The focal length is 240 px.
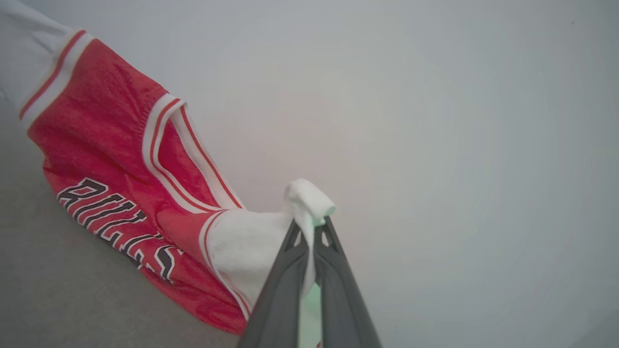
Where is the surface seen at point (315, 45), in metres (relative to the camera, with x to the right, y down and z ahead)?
(0.008, -0.198, 0.321)

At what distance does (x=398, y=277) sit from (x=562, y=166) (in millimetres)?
224

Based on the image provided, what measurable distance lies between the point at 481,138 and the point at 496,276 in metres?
0.168

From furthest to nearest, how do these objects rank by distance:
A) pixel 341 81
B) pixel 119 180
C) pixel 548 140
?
1. pixel 341 81
2. pixel 548 140
3. pixel 119 180

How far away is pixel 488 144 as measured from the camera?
0.858 feet

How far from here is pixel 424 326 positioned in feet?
1.094

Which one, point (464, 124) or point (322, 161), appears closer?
point (464, 124)

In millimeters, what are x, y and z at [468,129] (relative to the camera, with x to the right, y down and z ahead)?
(180, -70, 267)

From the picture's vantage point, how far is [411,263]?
0.324 meters

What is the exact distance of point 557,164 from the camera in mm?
238

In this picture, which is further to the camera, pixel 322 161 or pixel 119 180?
pixel 322 161

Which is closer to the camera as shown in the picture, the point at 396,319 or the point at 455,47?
the point at 455,47

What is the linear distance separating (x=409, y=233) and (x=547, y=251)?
0.147 m

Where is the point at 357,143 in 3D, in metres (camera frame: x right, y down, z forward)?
(0.064, -0.065, 0.324)

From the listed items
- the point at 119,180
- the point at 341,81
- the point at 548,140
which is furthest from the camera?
the point at 341,81

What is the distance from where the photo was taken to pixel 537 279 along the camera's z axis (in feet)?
0.866

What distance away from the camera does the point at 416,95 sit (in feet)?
0.928

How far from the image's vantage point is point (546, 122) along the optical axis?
0.236 meters

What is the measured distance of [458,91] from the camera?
0.866 ft

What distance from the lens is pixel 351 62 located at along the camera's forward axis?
1.005 feet

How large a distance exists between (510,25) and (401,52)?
10.8cm

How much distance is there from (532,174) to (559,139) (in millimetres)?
41

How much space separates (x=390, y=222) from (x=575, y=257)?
0.199 m
